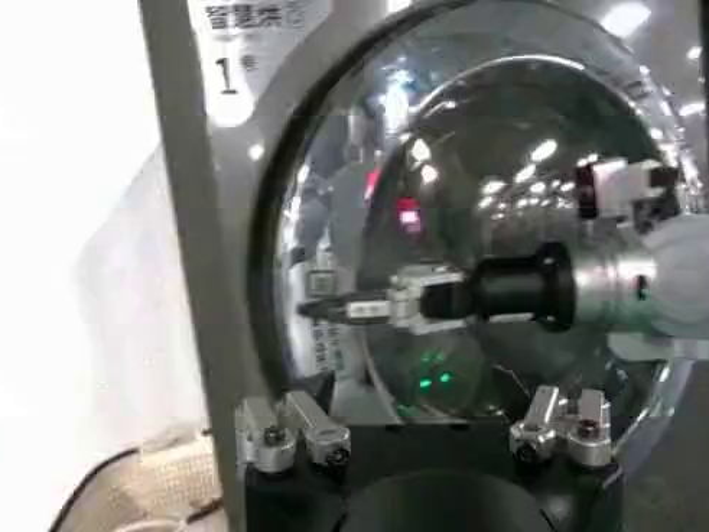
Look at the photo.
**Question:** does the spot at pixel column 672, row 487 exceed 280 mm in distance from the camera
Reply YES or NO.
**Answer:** YES

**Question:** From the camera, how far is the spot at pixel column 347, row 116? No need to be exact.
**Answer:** The camera is 443 mm from the spot at pixel column 347, row 116.

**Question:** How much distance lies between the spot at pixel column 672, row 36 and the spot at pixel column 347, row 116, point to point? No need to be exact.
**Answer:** Somewhere around 453 mm.

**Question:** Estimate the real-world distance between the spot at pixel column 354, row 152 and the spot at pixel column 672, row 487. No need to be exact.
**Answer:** Looks like 636 mm.

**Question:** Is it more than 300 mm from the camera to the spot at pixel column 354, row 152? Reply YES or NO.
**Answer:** YES

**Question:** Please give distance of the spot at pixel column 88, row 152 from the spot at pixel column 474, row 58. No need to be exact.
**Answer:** That's roughly 1066 mm.

